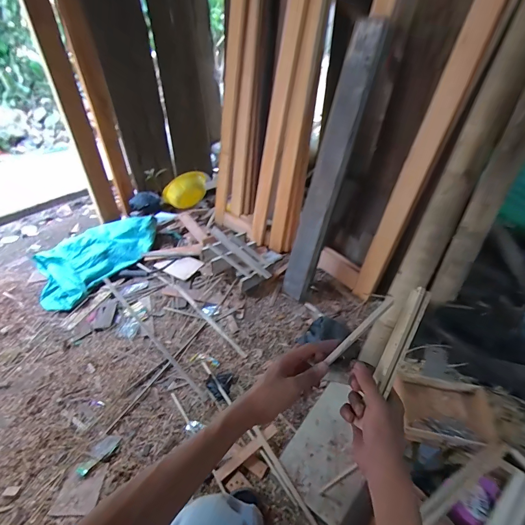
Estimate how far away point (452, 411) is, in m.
0.555
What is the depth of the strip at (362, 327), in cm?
42.1
